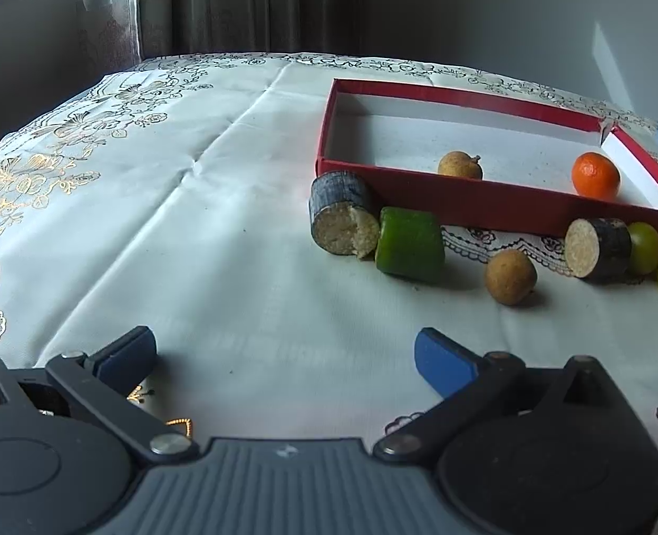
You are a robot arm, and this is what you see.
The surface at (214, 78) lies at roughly 46.4 cm from the camera.
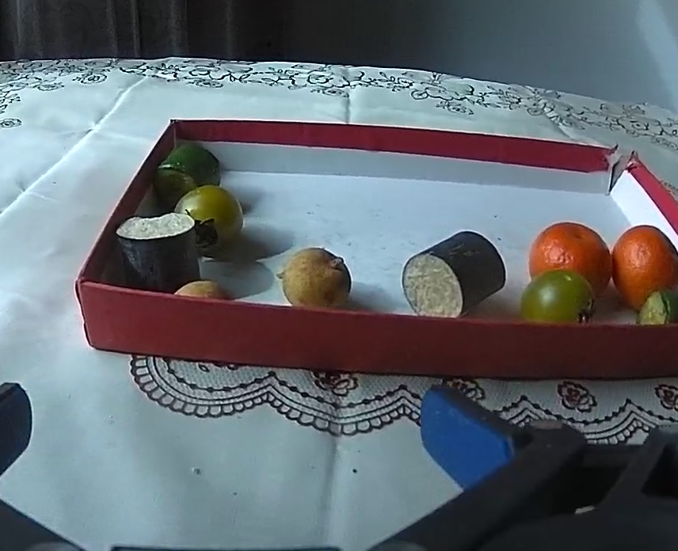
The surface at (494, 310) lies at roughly 27.9 cm from the camera.
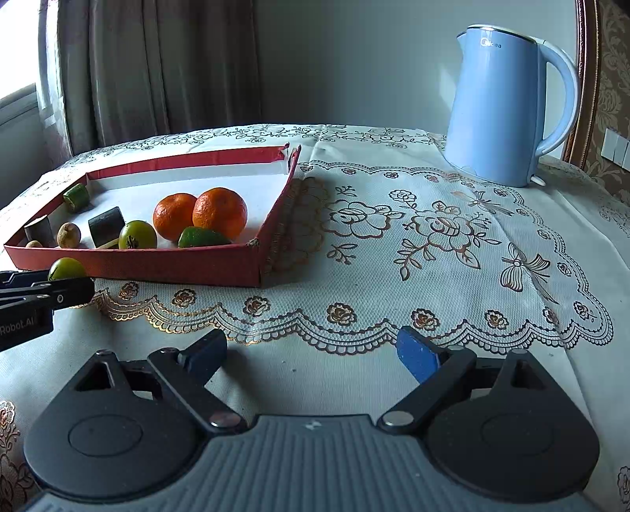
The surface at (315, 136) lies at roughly 49.3 cm from the camera.
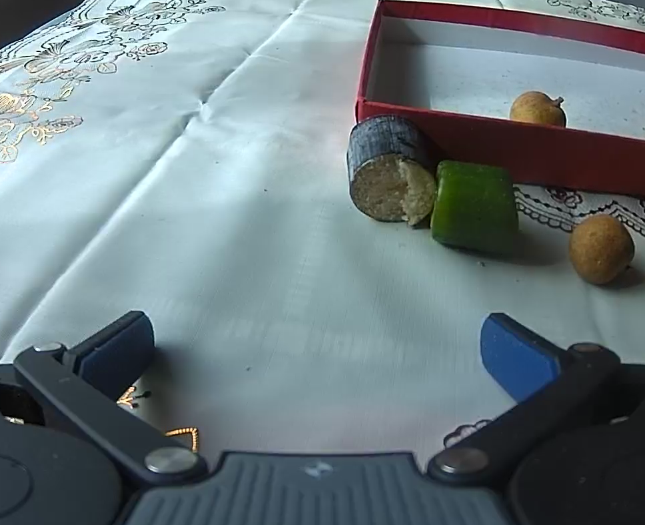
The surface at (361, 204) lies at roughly 20.2 cm from the camera.
